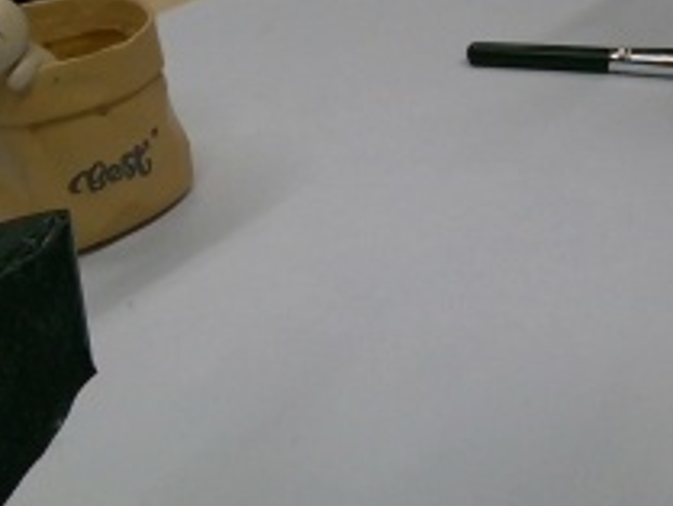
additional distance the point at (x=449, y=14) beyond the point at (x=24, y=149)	174 mm
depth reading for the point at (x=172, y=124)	281 mm
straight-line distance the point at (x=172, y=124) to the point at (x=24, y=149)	57 mm
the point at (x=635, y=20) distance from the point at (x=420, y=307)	270 mm
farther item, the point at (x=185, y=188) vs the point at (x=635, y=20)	the point at (x=635, y=20)
